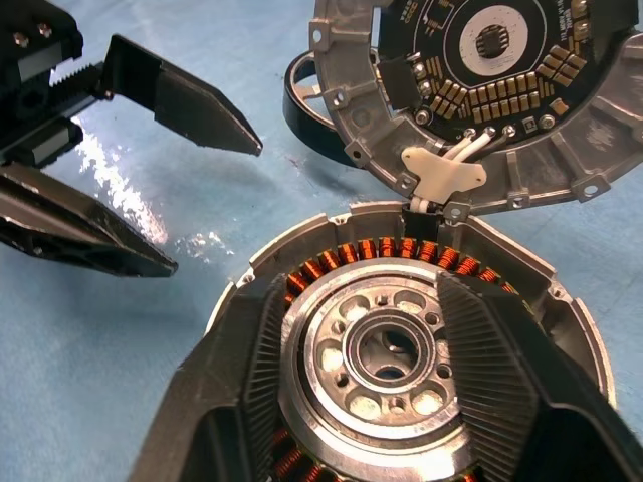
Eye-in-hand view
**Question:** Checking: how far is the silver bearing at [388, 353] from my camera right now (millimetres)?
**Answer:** It's about 109 millimetres away.

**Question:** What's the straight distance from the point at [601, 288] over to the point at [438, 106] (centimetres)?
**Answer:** Estimated: 8.8 centimetres.

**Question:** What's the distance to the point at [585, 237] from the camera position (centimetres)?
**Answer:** Maybe 15.1 centimetres.

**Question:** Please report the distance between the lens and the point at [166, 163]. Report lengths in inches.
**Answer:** About 8.9 inches.

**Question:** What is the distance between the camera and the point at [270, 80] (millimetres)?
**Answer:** It's roughly 265 millimetres from the lens.

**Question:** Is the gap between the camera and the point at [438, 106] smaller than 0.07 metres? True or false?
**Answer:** False.

